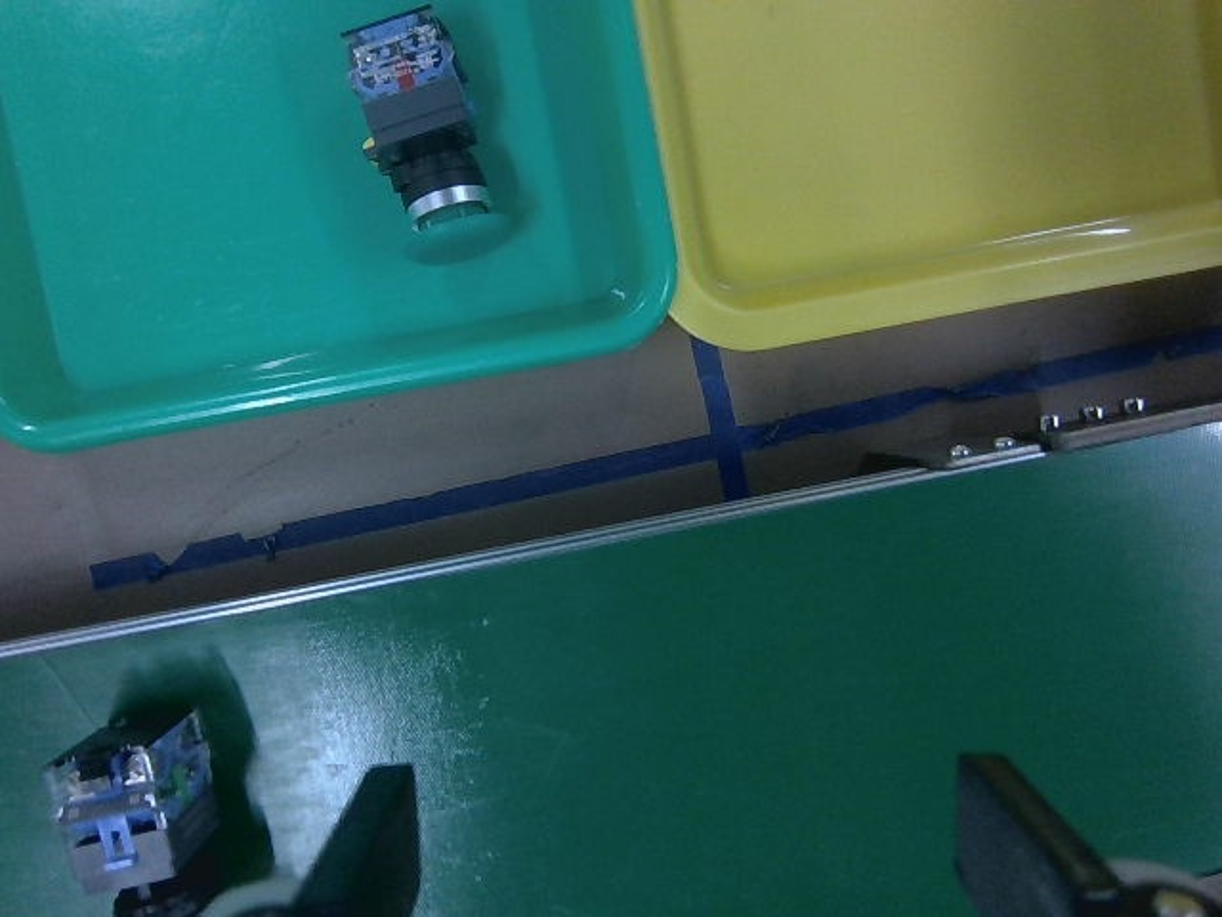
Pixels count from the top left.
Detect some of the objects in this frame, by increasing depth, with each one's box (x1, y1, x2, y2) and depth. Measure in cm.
green plastic tray: [0, 0, 676, 449]; 32.6 cm
yellow plastic tray: [638, 0, 1222, 350]; 33.5 cm

